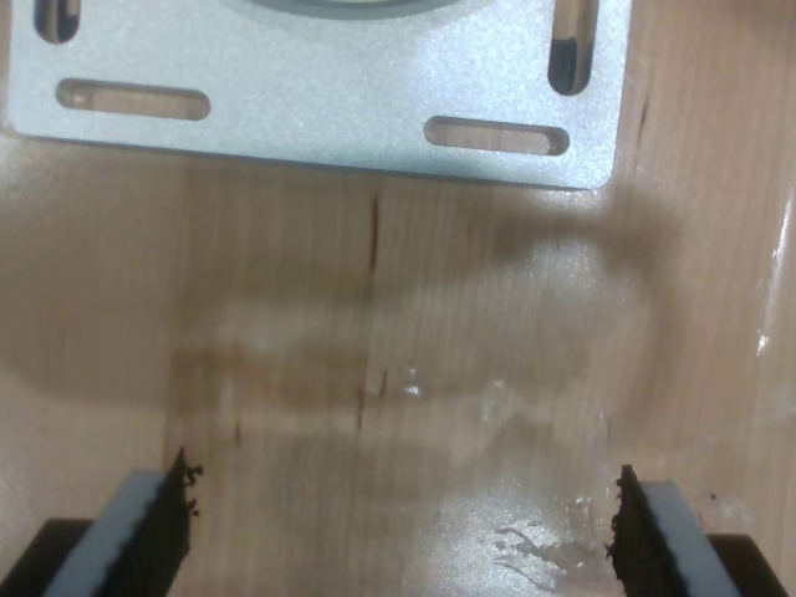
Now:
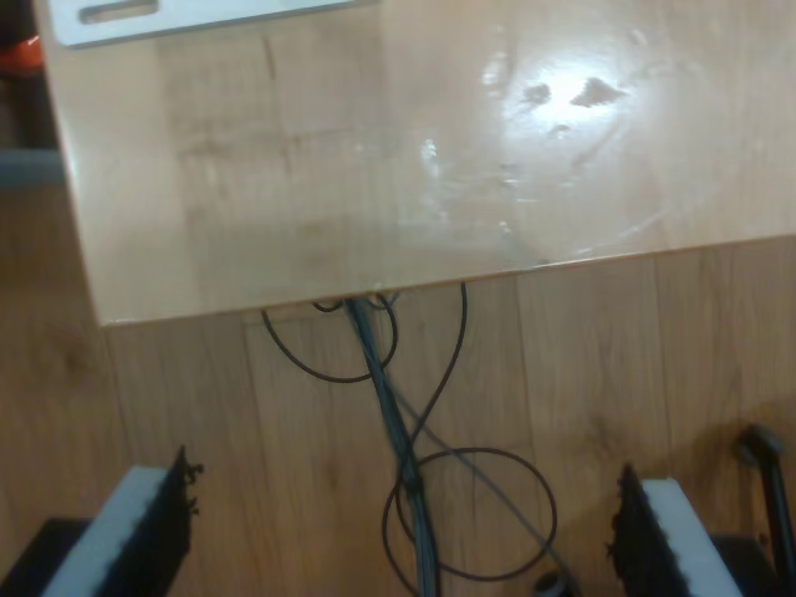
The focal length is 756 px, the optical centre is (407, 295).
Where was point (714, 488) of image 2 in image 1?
out of view
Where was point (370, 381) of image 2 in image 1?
hidden
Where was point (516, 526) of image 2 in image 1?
out of view
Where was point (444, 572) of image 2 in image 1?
out of view
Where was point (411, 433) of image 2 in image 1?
hidden
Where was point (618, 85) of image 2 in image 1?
out of view
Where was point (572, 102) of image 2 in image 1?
out of view
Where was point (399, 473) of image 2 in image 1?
out of view
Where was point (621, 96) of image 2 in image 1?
out of view
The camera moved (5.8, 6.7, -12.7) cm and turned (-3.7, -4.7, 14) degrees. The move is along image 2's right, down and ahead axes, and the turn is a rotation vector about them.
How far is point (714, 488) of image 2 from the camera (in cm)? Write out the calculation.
Match in image 1: out of view, so can't triangulate
Estimated depth ~ 92.1 cm
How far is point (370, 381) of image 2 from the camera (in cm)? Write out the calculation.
Match in image 1: hidden, so can't triangulate
Estimated depth ~ 88.8 cm
